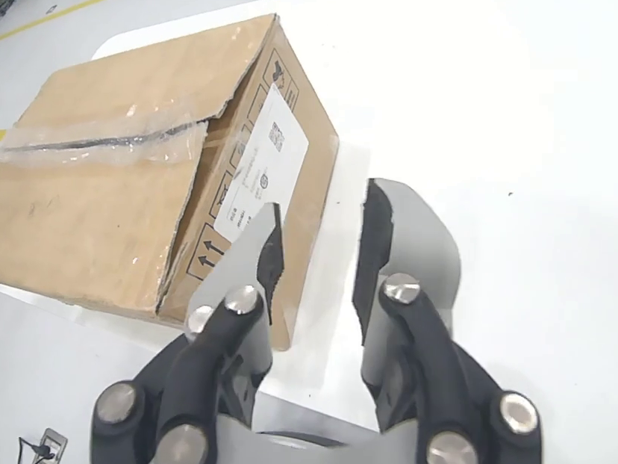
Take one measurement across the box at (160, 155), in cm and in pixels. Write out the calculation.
Actual size ≈ 33.9 cm
Edges: (18, 121), (325, 196)
Size in pixels = sqrt((325 - 18)^2 + (196 - 121)^2) = 316 px
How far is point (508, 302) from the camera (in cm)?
27.1
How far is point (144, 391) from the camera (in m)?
0.070
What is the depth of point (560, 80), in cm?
34.2
